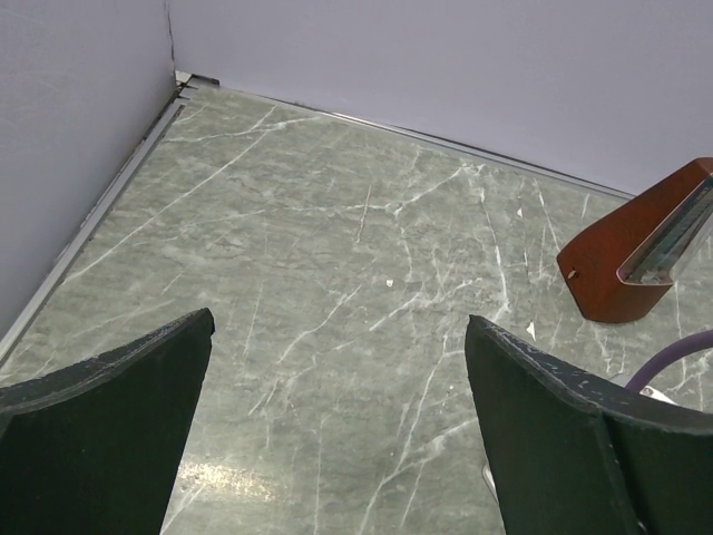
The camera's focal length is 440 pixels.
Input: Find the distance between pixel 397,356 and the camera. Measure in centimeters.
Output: Its depth is about 45.7cm.
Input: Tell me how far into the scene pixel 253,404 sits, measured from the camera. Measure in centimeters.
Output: Around 39.8cm.
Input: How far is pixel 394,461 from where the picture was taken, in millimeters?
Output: The depth is 395mm.
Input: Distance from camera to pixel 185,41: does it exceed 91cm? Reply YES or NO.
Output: NO
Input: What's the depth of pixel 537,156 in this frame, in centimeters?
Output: Its depth is about 70.5cm.
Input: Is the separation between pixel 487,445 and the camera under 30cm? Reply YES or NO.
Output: YES
